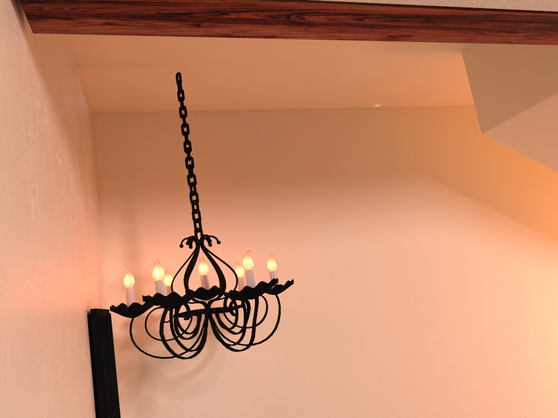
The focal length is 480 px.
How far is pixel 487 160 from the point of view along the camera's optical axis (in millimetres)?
2592

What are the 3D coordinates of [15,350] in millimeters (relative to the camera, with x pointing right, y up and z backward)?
(-334, -155, -612)

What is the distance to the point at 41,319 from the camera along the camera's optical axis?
2.54ft

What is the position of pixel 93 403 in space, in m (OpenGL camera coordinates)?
(-0.49, -0.47, -1.29)

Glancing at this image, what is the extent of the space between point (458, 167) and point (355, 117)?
610mm

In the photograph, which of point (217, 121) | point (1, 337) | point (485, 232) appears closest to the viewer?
point (1, 337)

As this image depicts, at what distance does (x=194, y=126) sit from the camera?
222 centimetres

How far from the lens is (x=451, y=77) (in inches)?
88.3

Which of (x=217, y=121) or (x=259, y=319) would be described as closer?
(x=259, y=319)

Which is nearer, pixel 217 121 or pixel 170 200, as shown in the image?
pixel 170 200

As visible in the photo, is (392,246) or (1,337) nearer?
(1,337)

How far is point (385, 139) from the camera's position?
2.46 meters

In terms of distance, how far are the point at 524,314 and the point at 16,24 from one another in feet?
8.14

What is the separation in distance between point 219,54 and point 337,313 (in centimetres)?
122

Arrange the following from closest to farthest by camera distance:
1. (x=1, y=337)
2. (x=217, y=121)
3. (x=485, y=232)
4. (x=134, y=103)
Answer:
(x=1, y=337), (x=134, y=103), (x=217, y=121), (x=485, y=232)

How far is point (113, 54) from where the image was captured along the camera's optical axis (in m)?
1.69

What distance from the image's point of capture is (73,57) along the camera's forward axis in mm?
1670

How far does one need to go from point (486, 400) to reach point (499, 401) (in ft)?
0.24

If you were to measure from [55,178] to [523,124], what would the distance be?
62.9 inches

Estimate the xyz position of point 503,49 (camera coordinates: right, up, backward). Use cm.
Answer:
(83, 66, -179)

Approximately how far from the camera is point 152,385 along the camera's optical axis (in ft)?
6.44

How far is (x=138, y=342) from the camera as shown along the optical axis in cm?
197

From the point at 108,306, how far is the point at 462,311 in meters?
1.65
